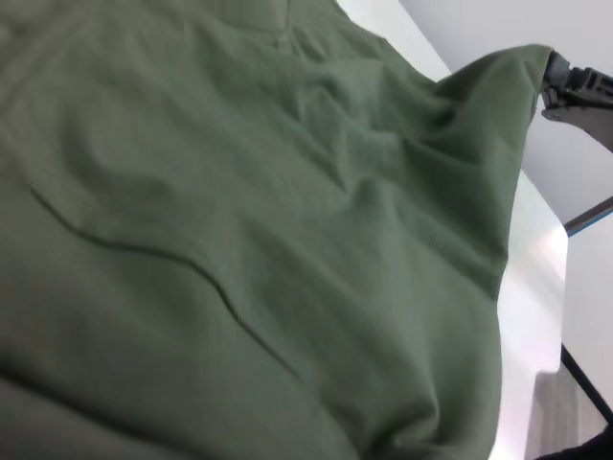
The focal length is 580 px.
(1) What is the distance between the camera and the surface at (x=509, y=310) (inches)? Roughly is fine.
Solution: It's roughly 19 inches from the lens.
(2) How much distance separates the camera from the surface at (x=584, y=387) (inches)? Roughly is fine.
Solution: About 91 inches from the camera.
(3) Which is further into the scene, the surface at (x=405, y=56) or the surface at (x=606, y=371)?
Solution: Farther: the surface at (x=606, y=371)
(4) which one closer to camera, the surface at (x=522, y=40) or the surface at (x=524, y=228)?
Solution: The surface at (x=524, y=228), I think.
